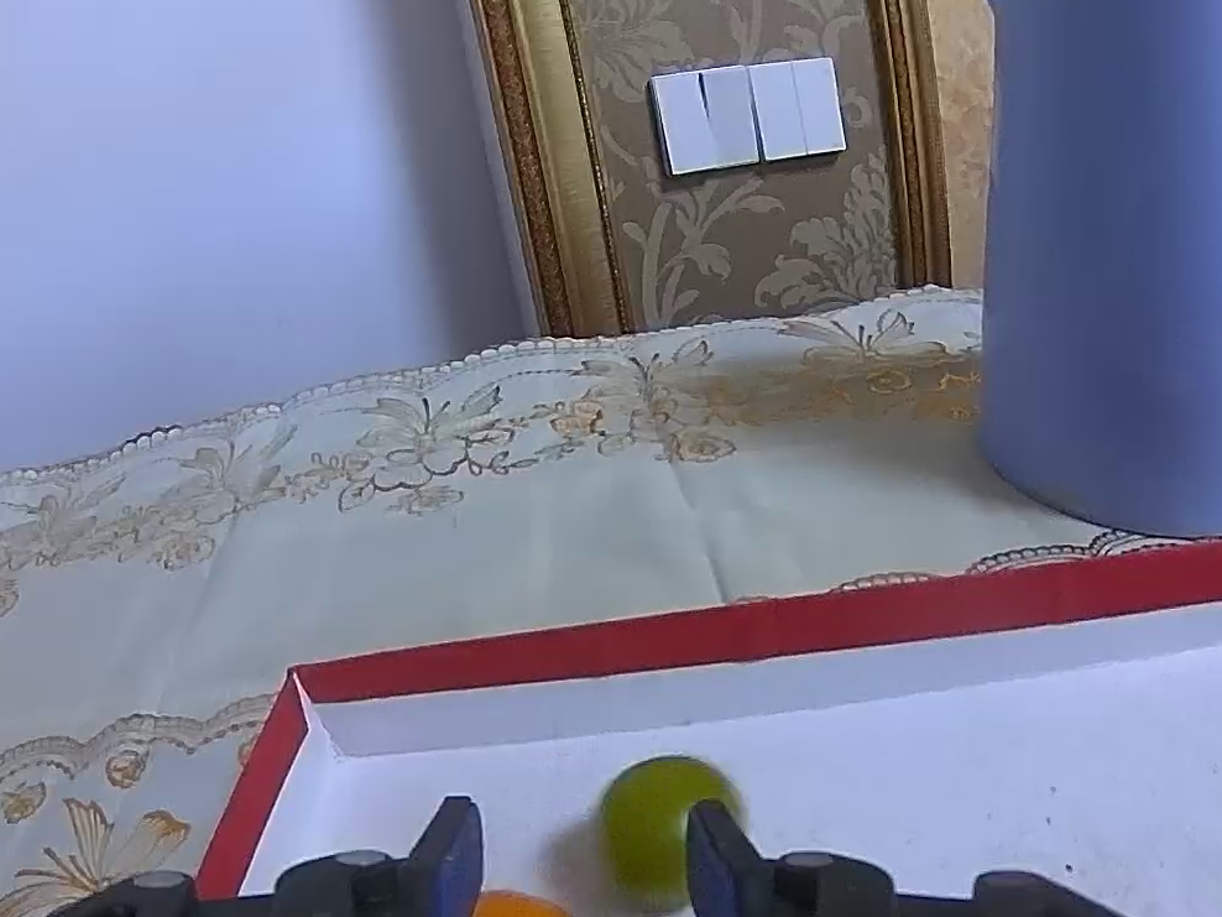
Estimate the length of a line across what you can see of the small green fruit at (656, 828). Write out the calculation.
Actual size ≈ 3.4 cm
Edges: (618, 886), (704, 760)
Size in the image = √((704 - 618)² + (886 - 760)²) = 153 px
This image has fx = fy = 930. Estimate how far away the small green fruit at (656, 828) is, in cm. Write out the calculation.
Distance = focal length · actual size / size in the image = 930 · 3.4 / 153 = 20.7 cm
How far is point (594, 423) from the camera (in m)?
0.443
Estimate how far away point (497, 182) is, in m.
0.750
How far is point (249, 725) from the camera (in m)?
0.293
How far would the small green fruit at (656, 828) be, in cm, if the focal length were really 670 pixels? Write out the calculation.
Distance = focal length · actual size / size in the image = 670 · 3.4 / 153 = 14.9 cm
